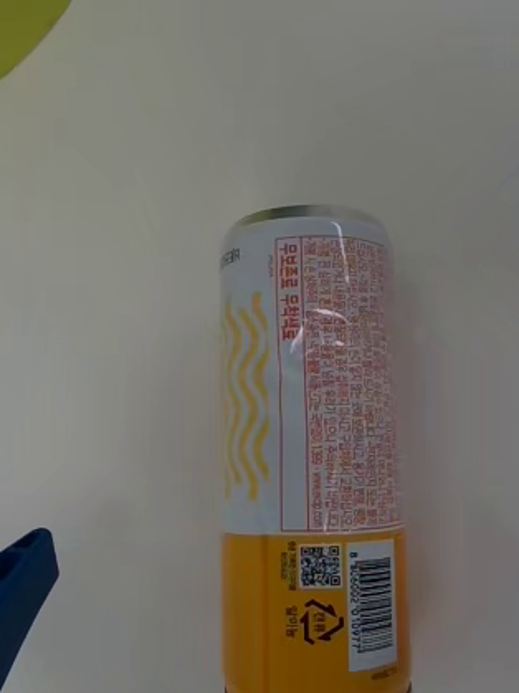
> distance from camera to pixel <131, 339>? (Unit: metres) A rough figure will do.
0.25 m.
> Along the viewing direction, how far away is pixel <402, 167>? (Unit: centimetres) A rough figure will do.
22 cm.
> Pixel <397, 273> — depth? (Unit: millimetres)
214 mm.
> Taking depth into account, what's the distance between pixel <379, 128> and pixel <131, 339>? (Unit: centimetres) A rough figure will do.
12 cm.
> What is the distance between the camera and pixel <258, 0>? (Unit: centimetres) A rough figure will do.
25 cm.
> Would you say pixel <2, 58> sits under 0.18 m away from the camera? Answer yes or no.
No.
